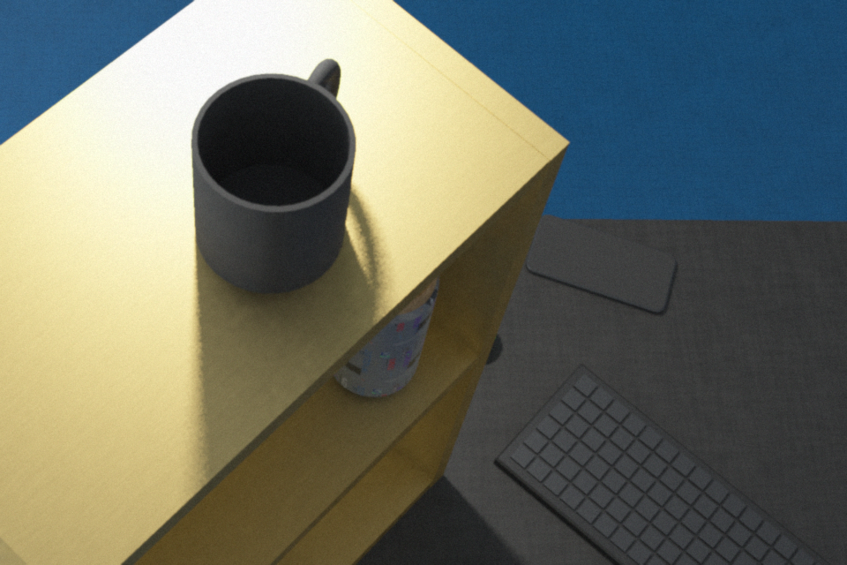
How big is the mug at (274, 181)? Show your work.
Real size ≈ 11.3 cm
Opposite edges: (270, 72), (280, 292)
Size in the image = √((280 - 270)² + (292 - 72)²) = 220 px
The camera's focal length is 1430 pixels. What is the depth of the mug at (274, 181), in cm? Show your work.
Distance from the camera = focal length · real size / size in the image = 1430 · 11.3 / 220 = 73.5 cm
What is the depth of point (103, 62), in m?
2.544
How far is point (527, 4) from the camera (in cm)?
271.8
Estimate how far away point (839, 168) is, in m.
2.628
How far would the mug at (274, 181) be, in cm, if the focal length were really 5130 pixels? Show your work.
Distance from the camera = focal length · real size / size in the image = 5130 · 11.3 / 220 = 263.5 cm
